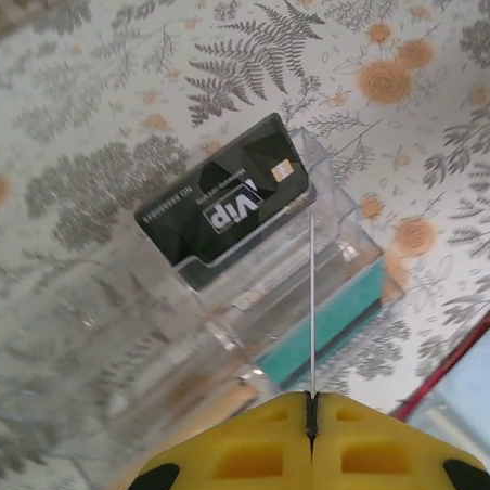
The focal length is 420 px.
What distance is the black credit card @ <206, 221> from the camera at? 21.2 cm
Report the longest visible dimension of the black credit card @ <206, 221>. 8.6 cm
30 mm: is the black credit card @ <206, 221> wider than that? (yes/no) Yes
